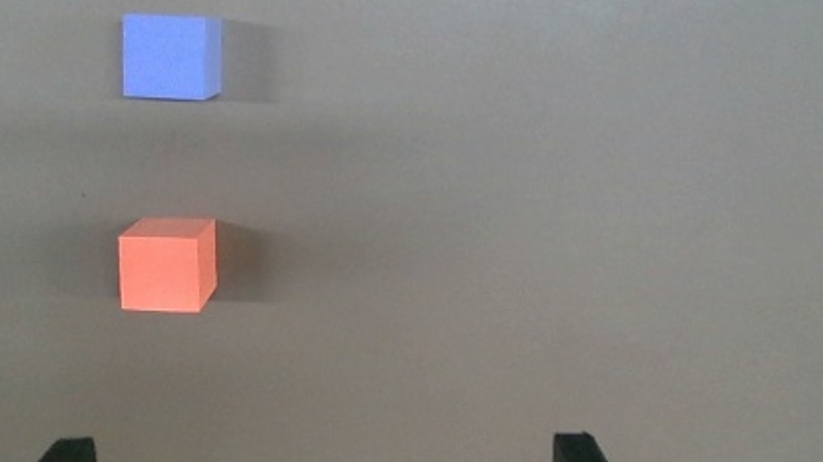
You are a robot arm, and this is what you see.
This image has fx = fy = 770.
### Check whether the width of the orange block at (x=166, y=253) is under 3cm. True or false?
False.

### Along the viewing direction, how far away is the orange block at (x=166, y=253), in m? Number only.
0.593

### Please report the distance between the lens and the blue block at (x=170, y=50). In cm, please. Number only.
55.8

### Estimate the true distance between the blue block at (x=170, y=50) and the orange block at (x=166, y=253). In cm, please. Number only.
15.6

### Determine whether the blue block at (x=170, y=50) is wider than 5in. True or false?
False.

